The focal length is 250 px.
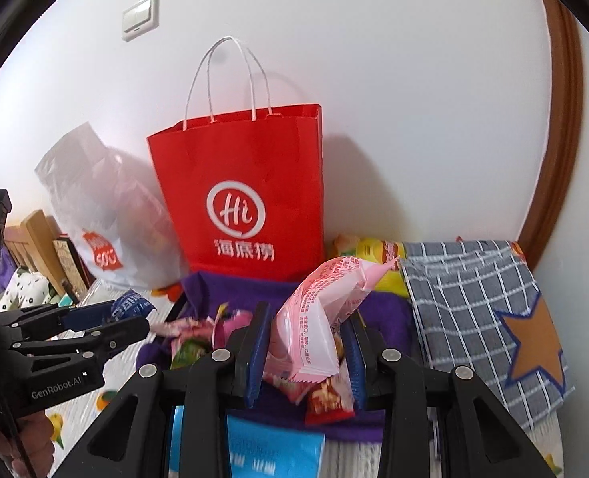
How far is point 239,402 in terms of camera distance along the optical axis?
0.06 metres

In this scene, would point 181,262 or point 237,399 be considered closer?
point 237,399

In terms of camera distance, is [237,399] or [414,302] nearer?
[237,399]

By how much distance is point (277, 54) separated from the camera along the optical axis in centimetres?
27.9

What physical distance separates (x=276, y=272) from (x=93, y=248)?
0.35 m

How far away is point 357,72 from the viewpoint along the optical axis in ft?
0.92

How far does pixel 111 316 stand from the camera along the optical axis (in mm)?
150

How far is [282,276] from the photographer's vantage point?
1.204ft

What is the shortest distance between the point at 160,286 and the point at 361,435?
405 mm

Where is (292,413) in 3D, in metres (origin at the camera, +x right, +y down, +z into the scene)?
(-0.005, 0.200, 0.232)

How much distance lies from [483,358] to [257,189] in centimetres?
37.3

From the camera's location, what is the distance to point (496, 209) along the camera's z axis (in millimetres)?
363

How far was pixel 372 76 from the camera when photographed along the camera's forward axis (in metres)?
0.28

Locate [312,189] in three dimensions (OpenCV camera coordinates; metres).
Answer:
(0.020, -0.056, 0.273)

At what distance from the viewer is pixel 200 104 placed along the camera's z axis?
1.094 ft

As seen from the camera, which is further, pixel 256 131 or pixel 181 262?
pixel 181 262

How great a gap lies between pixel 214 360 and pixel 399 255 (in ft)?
1.21

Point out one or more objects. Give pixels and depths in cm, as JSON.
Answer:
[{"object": "pale pink plastic snack packet", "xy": [321, 314], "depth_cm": 8.5}, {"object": "light blue tissue box", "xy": [261, 453], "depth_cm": 15.5}]
